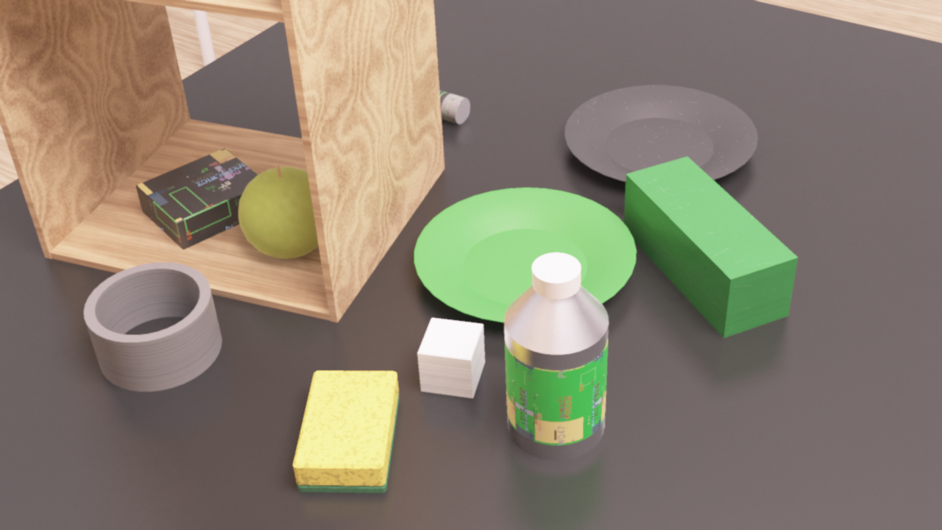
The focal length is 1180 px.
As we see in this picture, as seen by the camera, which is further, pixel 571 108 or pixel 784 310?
pixel 571 108

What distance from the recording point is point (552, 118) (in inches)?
44.56

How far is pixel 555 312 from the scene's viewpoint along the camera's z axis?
72.6 cm

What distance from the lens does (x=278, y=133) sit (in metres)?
1.131

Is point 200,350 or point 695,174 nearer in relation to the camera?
point 200,350

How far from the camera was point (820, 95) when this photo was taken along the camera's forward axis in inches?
45.05

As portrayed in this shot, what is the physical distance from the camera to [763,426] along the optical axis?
2.633 feet

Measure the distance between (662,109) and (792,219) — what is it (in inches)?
7.64

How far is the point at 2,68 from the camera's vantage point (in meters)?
0.891

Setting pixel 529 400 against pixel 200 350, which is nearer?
pixel 529 400

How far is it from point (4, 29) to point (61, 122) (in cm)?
10.3

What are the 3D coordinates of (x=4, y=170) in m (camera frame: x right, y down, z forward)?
(-0.984, -0.200, 2.482)

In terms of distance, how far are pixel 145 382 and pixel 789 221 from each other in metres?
0.534

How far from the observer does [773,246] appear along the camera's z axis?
86.8 cm

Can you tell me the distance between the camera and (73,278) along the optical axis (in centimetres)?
96.5

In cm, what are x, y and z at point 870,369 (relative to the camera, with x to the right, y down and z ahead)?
(28.6, 7.5, 84.2)

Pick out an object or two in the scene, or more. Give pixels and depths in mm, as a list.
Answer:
- block [709,246]: 872 mm
- plate [660,131]: 1097 mm

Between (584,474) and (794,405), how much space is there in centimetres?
16.1
